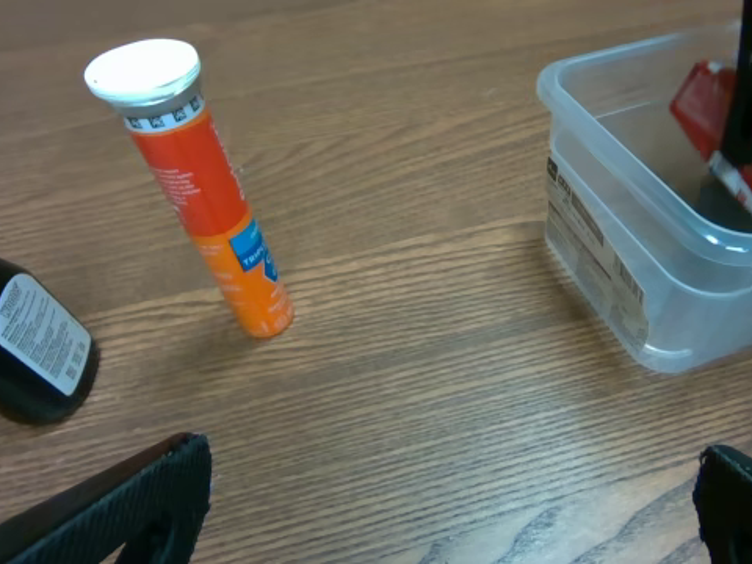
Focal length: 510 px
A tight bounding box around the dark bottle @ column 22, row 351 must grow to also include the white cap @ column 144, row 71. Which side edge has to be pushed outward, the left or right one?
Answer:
right
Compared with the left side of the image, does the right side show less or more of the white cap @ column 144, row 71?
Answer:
less
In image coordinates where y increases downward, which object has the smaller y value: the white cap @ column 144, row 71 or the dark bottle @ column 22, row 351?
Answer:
the white cap
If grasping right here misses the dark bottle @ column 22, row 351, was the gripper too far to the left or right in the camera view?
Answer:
right
